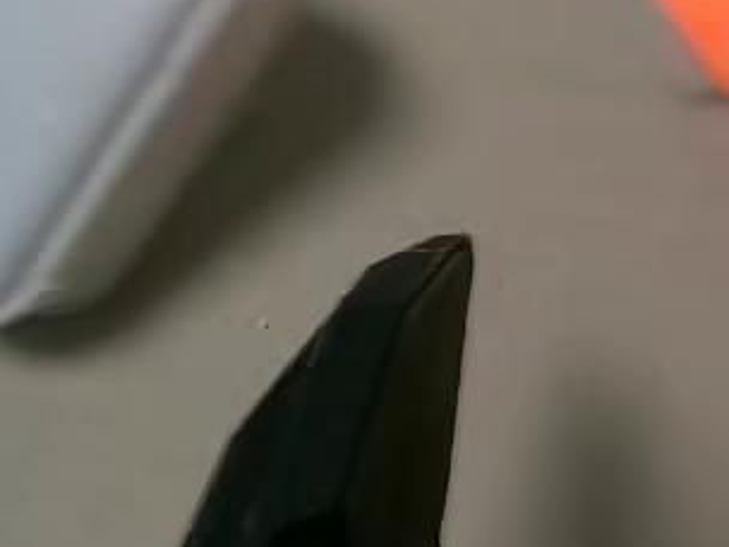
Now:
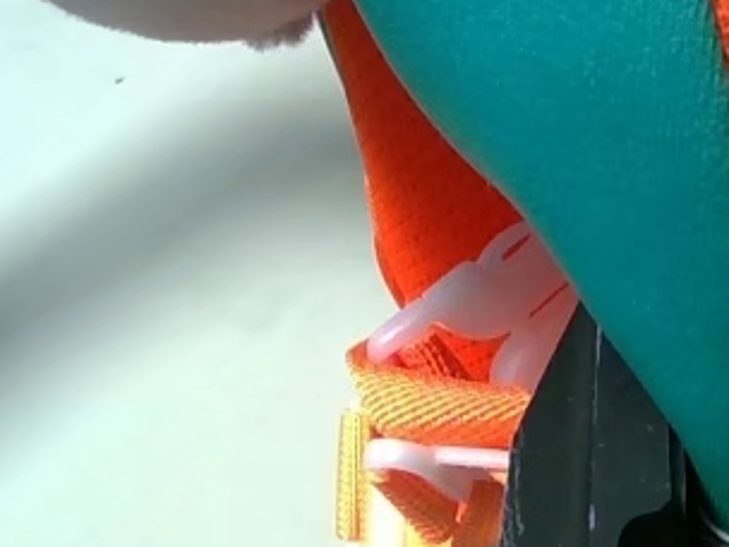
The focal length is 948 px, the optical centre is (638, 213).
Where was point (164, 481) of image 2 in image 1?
out of view
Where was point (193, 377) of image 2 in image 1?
out of view
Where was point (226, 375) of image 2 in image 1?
out of view
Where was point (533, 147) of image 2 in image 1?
out of view
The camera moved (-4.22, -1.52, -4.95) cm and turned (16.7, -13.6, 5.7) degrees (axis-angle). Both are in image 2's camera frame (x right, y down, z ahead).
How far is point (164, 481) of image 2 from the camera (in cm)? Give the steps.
Match in image 1: out of view, so can't triangulate
Depth ≈ 28.0 cm
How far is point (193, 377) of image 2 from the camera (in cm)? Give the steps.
Match in image 1: out of view, so can't triangulate
Depth ≈ 31.2 cm
